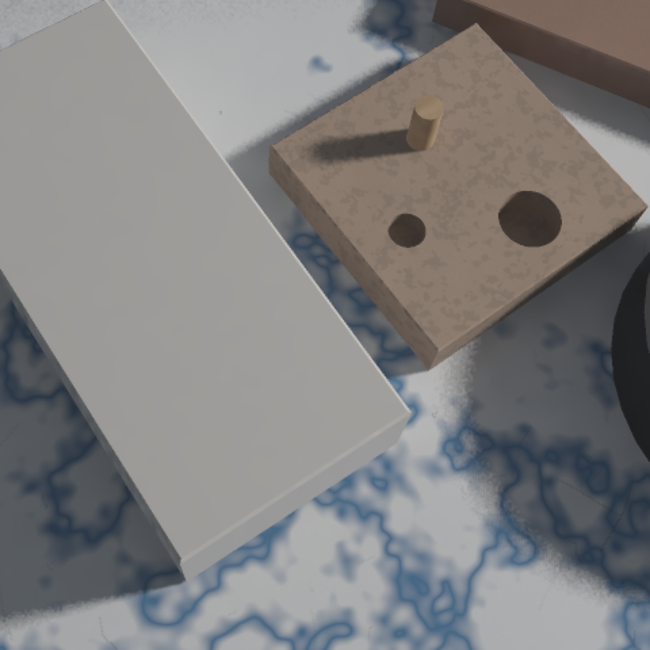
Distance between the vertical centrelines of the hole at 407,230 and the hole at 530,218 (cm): 3.2 cm
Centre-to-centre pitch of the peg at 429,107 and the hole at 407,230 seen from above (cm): 2.7 cm
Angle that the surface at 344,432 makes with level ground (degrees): 0°
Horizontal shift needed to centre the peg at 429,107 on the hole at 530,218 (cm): 3.5 cm
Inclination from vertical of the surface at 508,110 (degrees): 90°
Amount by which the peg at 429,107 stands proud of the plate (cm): 1.5 cm
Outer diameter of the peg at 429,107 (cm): 0.7 cm
